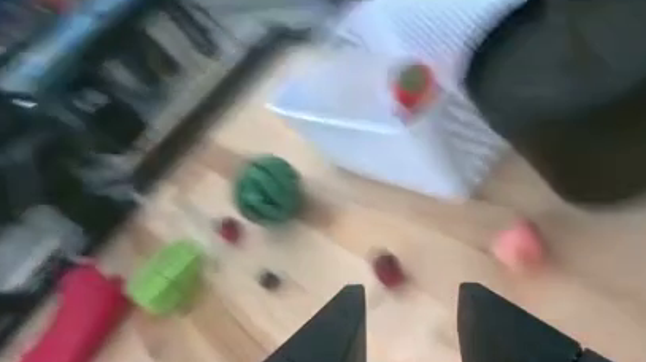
Q1. For a 10 cm opening, is the watermelon ball at <269, 184> narrow enough?
A) No
B) Yes
A1. B

Q2. Measure the watermelon ball at <269, 184> to the white basket at <422, 23>, straight line.
A) 40 cm
B) 20 cm
C) 10 cm
D) 5 cm
A2. B

